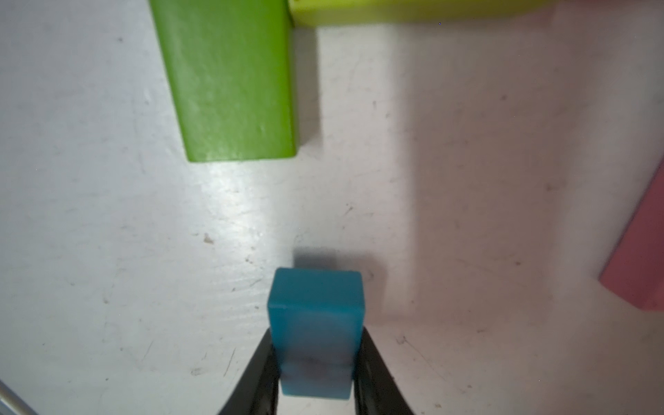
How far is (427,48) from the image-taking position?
0.065 meters

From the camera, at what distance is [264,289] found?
0.323 feet

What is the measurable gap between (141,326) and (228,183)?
0.082m

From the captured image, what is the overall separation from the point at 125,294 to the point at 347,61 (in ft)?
0.396

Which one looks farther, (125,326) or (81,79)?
(125,326)

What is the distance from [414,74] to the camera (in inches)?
2.67

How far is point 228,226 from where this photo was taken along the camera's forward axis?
86 millimetres

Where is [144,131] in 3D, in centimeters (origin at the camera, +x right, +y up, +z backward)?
(-5.6, 2.2, -7.3)

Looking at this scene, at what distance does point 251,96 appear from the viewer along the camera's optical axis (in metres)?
0.058

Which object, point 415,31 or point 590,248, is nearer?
point 415,31

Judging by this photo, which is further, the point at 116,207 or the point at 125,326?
the point at 125,326

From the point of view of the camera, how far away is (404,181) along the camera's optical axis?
8.0 centimetres

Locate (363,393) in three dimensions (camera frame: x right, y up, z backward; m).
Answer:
(0.014, -0.058, -0.077)

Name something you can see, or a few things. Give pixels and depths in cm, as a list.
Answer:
- short blue rectangular building block (316, 312): 7.1 cm
- dark green block (233, 79): 5.7 cm

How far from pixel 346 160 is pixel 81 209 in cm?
9.5

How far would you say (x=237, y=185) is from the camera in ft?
0.263

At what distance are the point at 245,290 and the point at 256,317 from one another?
0.050 feet

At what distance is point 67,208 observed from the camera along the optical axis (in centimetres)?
8.3
